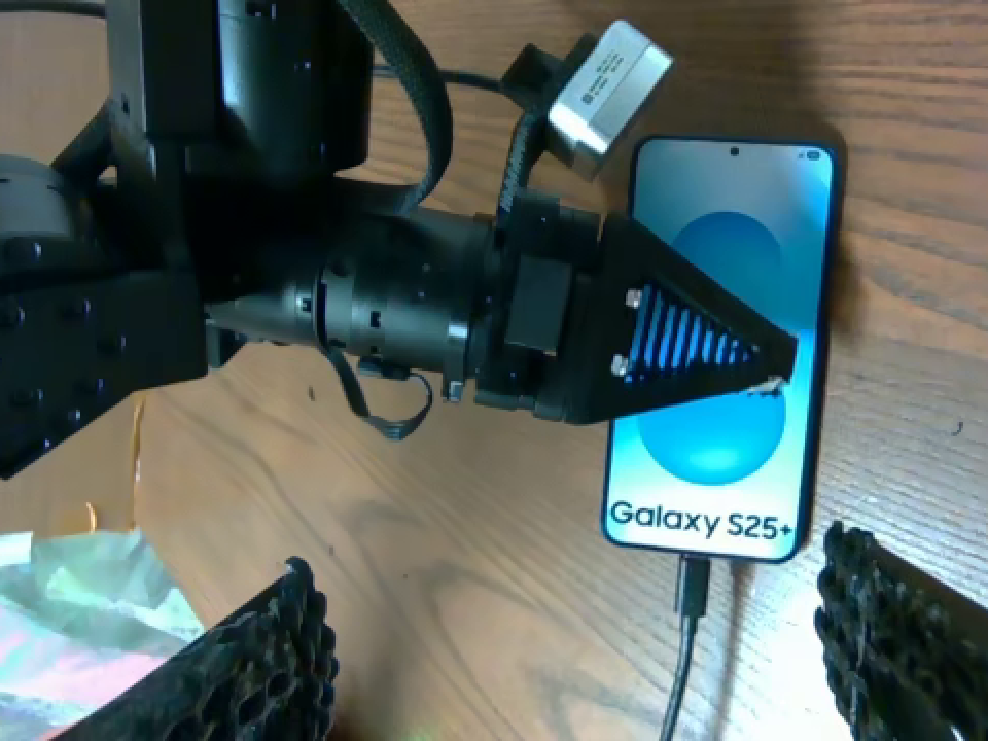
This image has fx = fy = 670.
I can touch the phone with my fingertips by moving 69 mm right, 25 mm up and 183 mm forward.
